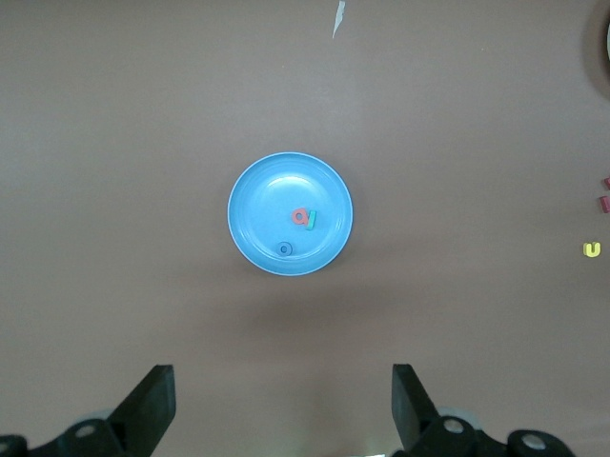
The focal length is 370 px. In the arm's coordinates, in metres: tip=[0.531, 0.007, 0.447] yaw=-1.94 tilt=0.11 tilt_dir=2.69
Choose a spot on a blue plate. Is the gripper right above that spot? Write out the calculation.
Blue plate: pixel (291, 213)
Spot straight below the gripper: (304, 216)
Offset right in the image ~ -0.021 m
Offset up in the image ~ 0.006 m
Image right, in the arm's axes = (cos(yaw), sin(yaw)) = (cos(-1.94), sin(-1.94)) = (-0.361, -0.933)
Image up, in the arm's axes = (-sin(yaw), cos(yaw)) = (0.933, -0.361)
Move = offset right * image right + offset up * image up = -0.021 * (-0.361, -0.933) + 0.006 * (0.933, -0.361) = (0.013, 0.017) m
Goal = tip + move = (0.531, 0.007) + (0.013, 0.017) = (0.544, 0.024) m
Distance to move = sqrt(0.013**2 + 0.017**2) = 0.021 m
Lined up (within 0.02 m)? 0.021 >= 0.02, so no
